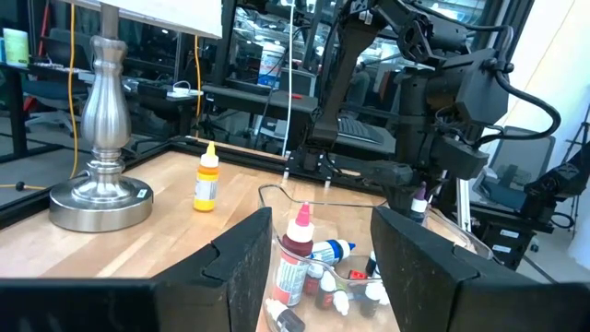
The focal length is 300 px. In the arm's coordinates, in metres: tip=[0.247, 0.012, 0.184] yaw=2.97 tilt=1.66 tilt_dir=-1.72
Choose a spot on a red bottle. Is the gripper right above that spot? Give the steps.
Red bottle: at (296, 250)
Spot straight below the gripper: below the picture
Gap right in the picture: about 0.013 m
Gap up in the picture: about 0.174 m
Picture right, in the arm's axes = (cos(yaw), sin(yaw)) = (cos(2.97), sin(2.97)) = (-0.985, 0.171)
Picture up, in the arm's axes = (-sin(yaw), cos(yaw)) = (-0.171, -0.985)
Move = gap right * picture right + gap up * picture up = 0.013 * (-0.985, 0.171) + 0.174 * (-0.171, -0.985) = (-0.043, -0.169) m
Goal = tip + move = (0.247, 0.012) + (-0.043, -0.169) = (0.204, -0.157) m
Distance to move = sqrt((-0.043)^2 + (-0.169)^2) = 0.174 m
Lined up (within 0.02 m)? 0.174 >= 0.02, so no
